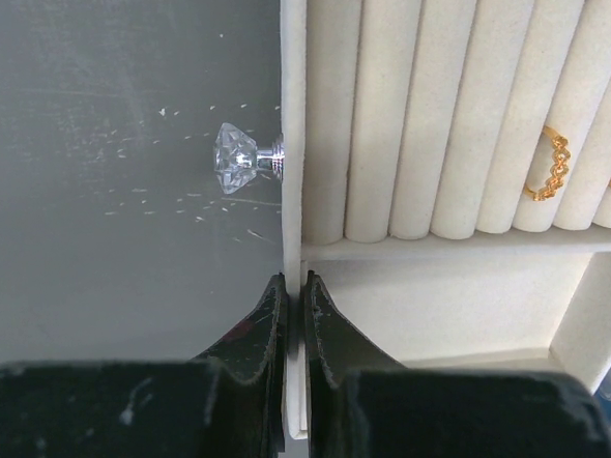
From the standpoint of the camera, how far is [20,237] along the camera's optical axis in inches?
7.94

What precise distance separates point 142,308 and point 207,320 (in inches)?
1.53

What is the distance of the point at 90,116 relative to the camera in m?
0.179

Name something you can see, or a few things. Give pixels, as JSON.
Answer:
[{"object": "knob", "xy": [242, 159]}, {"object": "rings", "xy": [550, 166]}]

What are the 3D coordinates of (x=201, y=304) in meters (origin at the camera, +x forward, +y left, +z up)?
(0.243, 0.062, -0.045)

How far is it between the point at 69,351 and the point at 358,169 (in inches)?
8.58

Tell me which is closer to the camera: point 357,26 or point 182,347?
point 357,26

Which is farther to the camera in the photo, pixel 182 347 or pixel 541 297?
pixel 182 347

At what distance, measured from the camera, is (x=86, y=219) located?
20.3 centimetres

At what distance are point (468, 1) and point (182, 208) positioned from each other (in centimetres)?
15.6

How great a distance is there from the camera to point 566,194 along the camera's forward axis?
0.138 meters

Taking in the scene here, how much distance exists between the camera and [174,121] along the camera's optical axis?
0.187 m

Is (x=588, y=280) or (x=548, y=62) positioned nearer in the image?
(x=548, y=62)

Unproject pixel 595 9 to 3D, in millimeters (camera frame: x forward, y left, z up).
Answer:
(114, -82, 62)

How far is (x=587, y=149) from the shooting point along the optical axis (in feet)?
0.430

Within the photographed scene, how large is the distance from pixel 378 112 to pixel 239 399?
9.7 centimetres

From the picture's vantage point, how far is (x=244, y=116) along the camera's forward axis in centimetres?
19.1

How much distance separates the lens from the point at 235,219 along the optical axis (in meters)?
0.218
